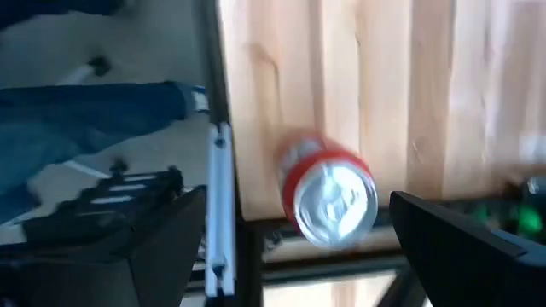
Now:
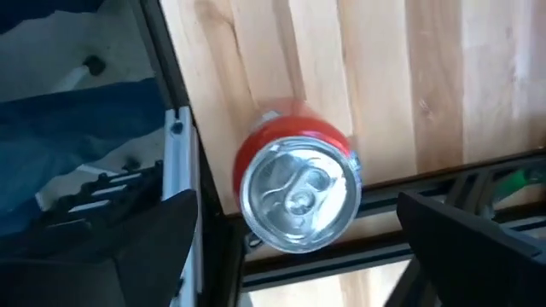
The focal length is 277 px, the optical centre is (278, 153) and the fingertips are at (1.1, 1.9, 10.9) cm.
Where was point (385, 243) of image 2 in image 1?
[374, 258]
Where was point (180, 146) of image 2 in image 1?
[223, 158]
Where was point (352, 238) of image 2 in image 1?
[350, 251]
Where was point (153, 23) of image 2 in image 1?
[212, 55]
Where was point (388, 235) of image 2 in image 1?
[376, 252]
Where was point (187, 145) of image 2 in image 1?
[228, 158]
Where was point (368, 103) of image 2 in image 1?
[374, 140]
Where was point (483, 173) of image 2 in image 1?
[457, 206]
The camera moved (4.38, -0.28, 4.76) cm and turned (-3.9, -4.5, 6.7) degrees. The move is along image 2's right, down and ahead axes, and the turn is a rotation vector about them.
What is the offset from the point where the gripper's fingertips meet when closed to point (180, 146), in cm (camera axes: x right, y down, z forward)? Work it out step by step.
Same point in image 1: (223, 158)
Lens distortion: small
With the camera's turn undone = (223, 158) rotated by (3.9, 4.5, -6.7) degrees = (245, 144)
Disparity in x = 245 − 180 = 65 px
Pixels from centre = 245 − 278 = -33 px
Depth = (focal length × move right − pixels from centre × move ahead) ÷ disparity = (277 × 4.38 − (-33) × 4.76) ÷ 65 = (1213.26 − (-157.08)) ÷ 65 = 1370.34 ÷ 65 = 21.1 cm
Right of the camera = (x − centre x) × depth ÷ focal length = (180 − 278) × 21.1 ÷ 277 = -7.5 cm
Down from the camera = (y − centre y) × depth ÷ focal length = (146 − 153) × 21.1 ÷ 277 = -0.5 cm
From the fingertips = (right, down, depth) − fingertips = (-7.5, -0.5, 21.1) − (1.1, 1.9, 10.9) = (-8.6, -2.4, 10.2) cm
Is that point where the fingertips would close? no
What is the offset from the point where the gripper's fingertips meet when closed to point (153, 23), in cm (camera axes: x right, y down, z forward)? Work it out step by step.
Same point in image 1: (212, 55)
Lens distortion: small
With the camera's turn undone = (212, 55) rotated by (3.9, 4.5, -6.7) degrees = (221, 42)
Disparity in x = 221 − 153 = 68 px
Pixels from centre = 221 − 278 = -57 px
Depth = (focal length × move right − pixels from centre × move ahead) ÷ disparity = (277 × 4.38 − (-57) × 4.76) ÷ 68 = (1213.26 − (-271.32)) ÷ 68 = 1484.58 ÷ 68 = 21.8 cm
Right of the camera ≈ -10.0 cm
Down from the camera ≈ -10.4 cm
From the fingertips = (right, down, depth) − fingertips = (-10.0, -10.4, 21.8) − (1.1, 1.9, 10.9) = (-11.1, -12.3, 10.9) cm
Is that point where the fingertips would close? no
